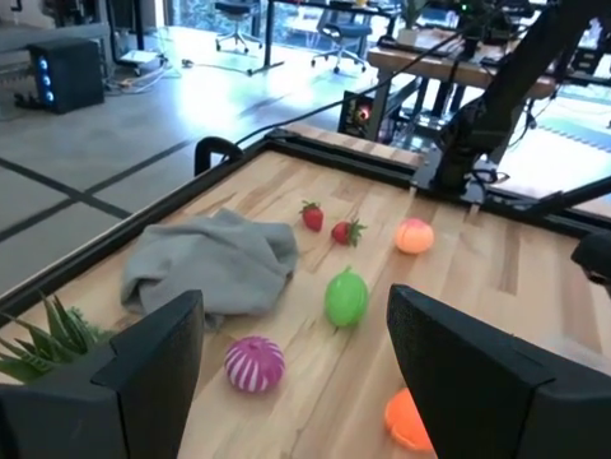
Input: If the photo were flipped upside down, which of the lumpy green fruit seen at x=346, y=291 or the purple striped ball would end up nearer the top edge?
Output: the purple striped ball
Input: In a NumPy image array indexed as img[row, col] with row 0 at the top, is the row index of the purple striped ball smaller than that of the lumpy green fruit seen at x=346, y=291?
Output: no
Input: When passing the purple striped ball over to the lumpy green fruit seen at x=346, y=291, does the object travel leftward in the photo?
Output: no
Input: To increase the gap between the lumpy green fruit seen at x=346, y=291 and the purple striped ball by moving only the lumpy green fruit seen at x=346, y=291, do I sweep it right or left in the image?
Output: right
